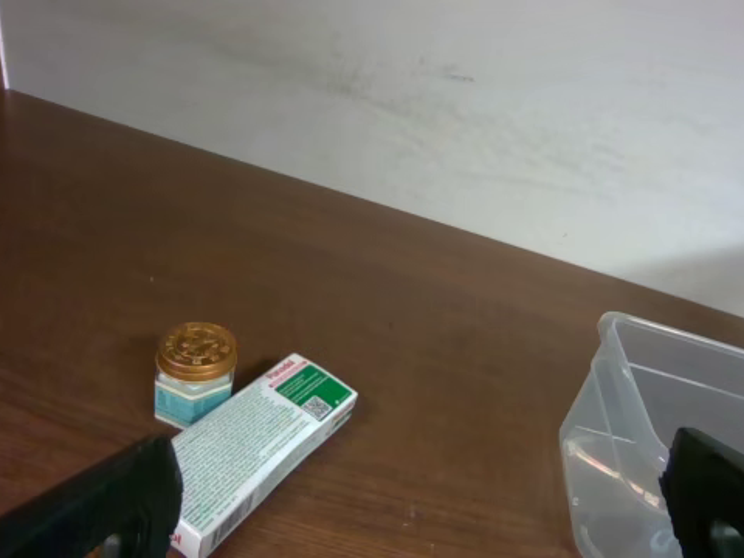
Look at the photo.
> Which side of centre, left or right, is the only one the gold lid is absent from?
right
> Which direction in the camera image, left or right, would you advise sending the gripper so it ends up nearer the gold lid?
left
